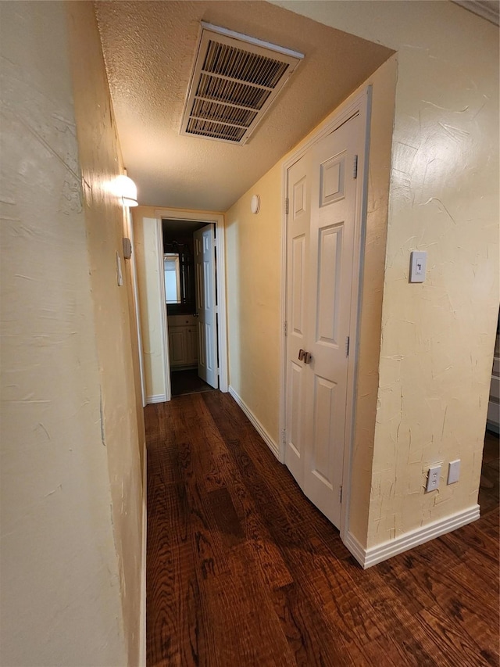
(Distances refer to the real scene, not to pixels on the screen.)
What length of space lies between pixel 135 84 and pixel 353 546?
2339 millimetres

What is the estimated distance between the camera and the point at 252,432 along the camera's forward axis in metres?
2.52

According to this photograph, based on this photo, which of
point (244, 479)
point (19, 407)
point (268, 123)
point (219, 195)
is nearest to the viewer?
point (19, 407)

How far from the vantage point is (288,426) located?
6.44 feet

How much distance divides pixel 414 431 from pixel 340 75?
158 centimetres

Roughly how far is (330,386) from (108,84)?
1.69 metres

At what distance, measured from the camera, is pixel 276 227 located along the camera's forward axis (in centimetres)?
195

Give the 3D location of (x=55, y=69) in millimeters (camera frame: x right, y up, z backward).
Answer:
(-373, 504, -519)

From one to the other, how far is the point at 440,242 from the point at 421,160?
0.34m

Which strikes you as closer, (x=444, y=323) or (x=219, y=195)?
(x=444, y=323)

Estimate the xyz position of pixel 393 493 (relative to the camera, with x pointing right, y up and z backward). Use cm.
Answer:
(69, -76, -130)

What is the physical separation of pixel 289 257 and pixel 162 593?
1.87 metres

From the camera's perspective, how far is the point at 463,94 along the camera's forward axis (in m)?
1.13

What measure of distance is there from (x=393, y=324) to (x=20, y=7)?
1319mm

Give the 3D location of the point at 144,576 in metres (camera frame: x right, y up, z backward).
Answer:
(-0.48, -1.10, -1.22)

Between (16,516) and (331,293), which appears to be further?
(331,293)

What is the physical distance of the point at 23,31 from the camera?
476 mm

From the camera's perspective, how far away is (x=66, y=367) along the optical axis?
557 millimetres

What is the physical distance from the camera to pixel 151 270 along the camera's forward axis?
116 inches

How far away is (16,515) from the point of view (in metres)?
0.51

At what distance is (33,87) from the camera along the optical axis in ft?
1.61

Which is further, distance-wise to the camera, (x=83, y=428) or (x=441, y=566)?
(x=441, y=566)

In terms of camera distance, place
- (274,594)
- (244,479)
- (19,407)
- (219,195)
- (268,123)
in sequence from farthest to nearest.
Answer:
1. (219,195)
2. (244,479)
3. (268,123)
4. (274,594)
5. (19,407)
